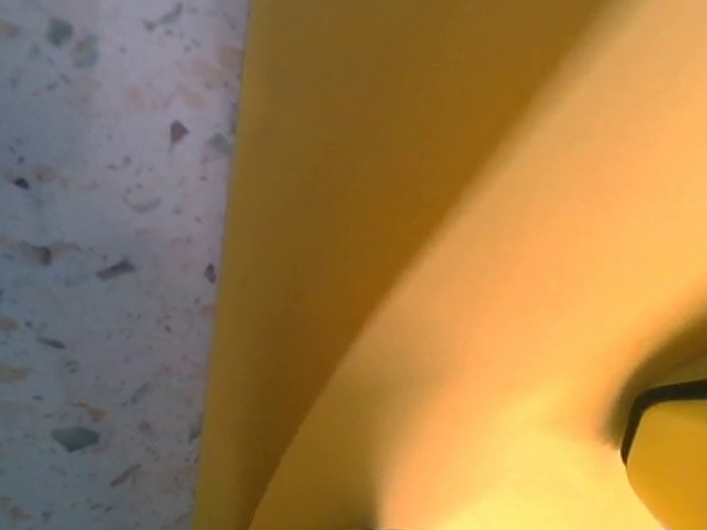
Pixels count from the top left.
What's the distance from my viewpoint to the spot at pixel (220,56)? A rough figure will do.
Looks like 65 mm.
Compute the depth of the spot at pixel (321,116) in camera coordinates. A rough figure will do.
Around 68 mm.
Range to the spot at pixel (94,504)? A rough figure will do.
69 mm.
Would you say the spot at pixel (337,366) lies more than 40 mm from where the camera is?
Yes.
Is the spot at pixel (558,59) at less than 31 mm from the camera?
No.
